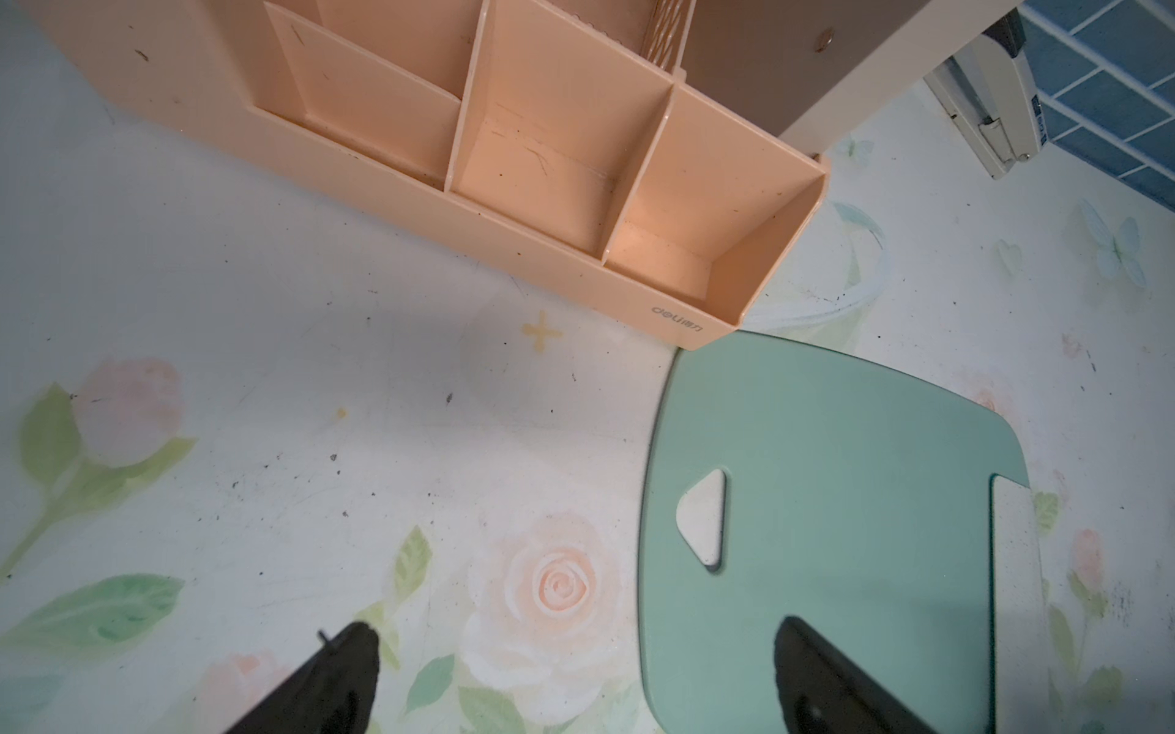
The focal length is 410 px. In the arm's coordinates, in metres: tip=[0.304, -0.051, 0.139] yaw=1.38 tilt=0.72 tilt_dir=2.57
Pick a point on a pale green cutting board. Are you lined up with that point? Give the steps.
Pale green cutting board: at (858, 457)
Spot straight below the gripper: (501, 531)
Gap right in the image ≈ 0.254 m
Gap up in the image ≈ 0.038 m
Image right, in the arm's axes = (cos(yaw), sin(yaw)) = (cos(1.38), sin(1.38)) = (0.190, 0.982)
Image up, in the arm's axes = (-sin(yaw), cos(yaw)) = (-0.982, 0.190)
Move = gap right * image right + gap up * image up = 0.254 * (0.190, 0.982) + 0.038 * (-0.982, 0.190) = (0.011, 0.257) m
New position = tip + move = (0.304, -0.051) + (0.011, 0.257) = (0.315, 0.206) m
Distance to move = sqrt(0.011^2 + 0.257^2) = 0.257 m
Lined up (within 0.02 m)? 0.257 >= 0.02, so no
